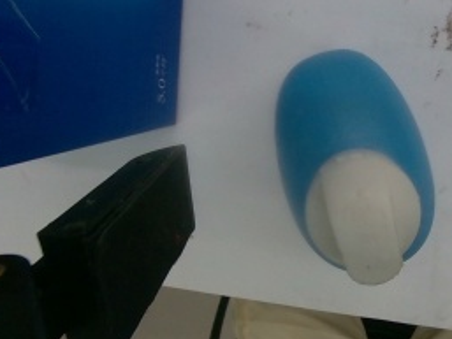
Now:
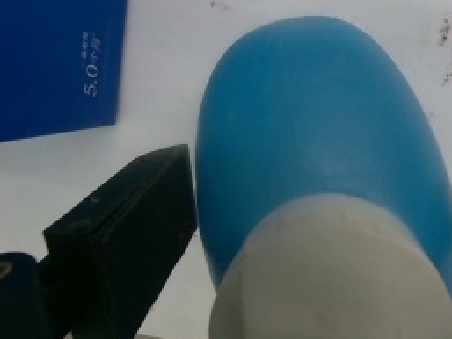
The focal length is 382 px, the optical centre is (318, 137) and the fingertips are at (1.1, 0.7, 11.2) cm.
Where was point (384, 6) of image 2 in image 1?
[385, 18]
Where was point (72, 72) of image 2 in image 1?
[146, 86]
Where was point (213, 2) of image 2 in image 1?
[249, 23]
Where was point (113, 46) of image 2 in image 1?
[173, 63]
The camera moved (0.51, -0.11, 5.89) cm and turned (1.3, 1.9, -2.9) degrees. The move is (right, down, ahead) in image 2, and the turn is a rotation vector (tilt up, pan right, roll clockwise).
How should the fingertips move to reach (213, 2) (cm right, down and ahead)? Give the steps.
Same point in image 1: (249, 23)
Lens distortion: small
Without the rotation = (249, 23) rotated by (-1.3, -1.9, 2.9) degrees = (242, 28)
Shift in x = 242 - 213 = 29 px
Pixels from centre = 242 - 318 = -76 px
Depth = (focal length * move right - pixels from centre * move ahead) / shift = (382 * 0.51 - (-76) * 5.89) / 29 = (194.82 - (-447.64)) / 29 = 642.46 / 29 = 22.2 cm
Right of the camera = (x - centre x) * depth / focal length = (213 - 318) * 22.2 / 382 = -6.1 cm
Down from the camera = (y - centre y) * depth / focal length = (2 - 137) * 22.2 / 382 = -7.8 cm
Offset = (right, down, depth) - fingertips = (-6.1, -7.8, 22.2) - (1.1, 0.7, 11.2) = (-7.2, -8.5, 11.0) cm
Is that point where the fingertips would close? no
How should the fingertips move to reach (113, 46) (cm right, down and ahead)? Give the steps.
Same point in image 1: (173, 63)
Lens distortion: small
Without the rotation = (173, 63) rotated by (-1.3, -1.9, 2.9) degrees = (163, 63)
Shift in x = 163 - 113 = 50 px
Pixels from centre = 163 - 318 = -155 px
Depth = (focal length * move right - pixels from centre * move ahead) / shift = (382 * 0.51 - (-155) * 5.89) / 50 = (194.82 - (-912.95)) / 50 = 1107.77 / 50 = 22.2 cm
Right of the camera = (x - centre x) * depth / focal length = (113 - 318) * 22.2 / 382 = -11.9 cm
Down from the camera = (y - centre y) * depth / focal length = (46 - 137) * 22.2 / 382 = -5.3 cm
Offset = (right, down, depth) - fingertips = (-11.9, -5.3, 22.2) - (1.1, 0.7, 11.2) = (-13.0, -6.0, 11.0) cm
Is that point where the fingertips would close? no
